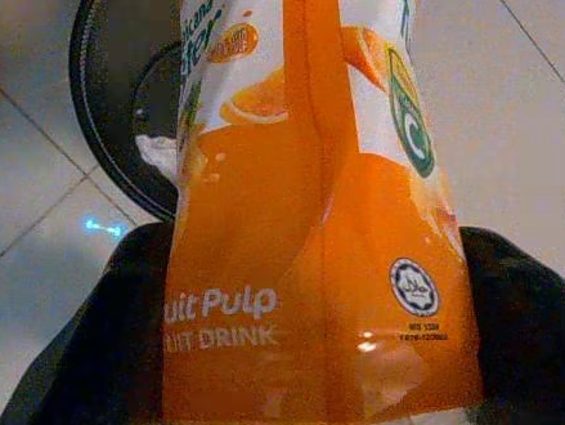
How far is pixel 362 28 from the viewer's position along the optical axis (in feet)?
0.274

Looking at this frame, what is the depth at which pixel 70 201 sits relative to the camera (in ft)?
1.920

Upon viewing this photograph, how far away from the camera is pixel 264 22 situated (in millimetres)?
84

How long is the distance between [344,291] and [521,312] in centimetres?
2.4

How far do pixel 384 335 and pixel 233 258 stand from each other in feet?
0.069

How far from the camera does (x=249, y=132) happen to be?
75 millimetres

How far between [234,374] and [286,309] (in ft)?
0.033

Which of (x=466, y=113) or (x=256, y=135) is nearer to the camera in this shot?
(x=256, y=135)

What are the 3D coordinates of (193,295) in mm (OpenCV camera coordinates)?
(-12, 11, 69)

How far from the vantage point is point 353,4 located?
0.086m

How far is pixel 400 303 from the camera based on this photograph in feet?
0.216

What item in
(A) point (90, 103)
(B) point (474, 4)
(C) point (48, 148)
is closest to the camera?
(A) point (90, 103)

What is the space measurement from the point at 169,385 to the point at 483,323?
4.4 centimetres

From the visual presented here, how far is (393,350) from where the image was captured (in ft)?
0.209

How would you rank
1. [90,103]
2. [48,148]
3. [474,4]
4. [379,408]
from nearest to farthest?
1. [379,408]
2. [90,103]
3. [48,148]
4. [474,4]

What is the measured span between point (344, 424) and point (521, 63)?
2.587 ft

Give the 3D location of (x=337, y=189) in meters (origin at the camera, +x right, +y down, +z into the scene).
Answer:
(0.007, -0.003, 0.069)

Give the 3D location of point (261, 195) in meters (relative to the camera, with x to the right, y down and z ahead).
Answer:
(-0.003, -0.002, 0.070)

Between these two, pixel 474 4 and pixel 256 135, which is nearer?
pixel 256 135

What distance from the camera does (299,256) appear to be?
65 millimetres

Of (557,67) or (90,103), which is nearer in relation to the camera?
(90,103)

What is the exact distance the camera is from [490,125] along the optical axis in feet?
2.386

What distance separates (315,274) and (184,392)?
0.074ft
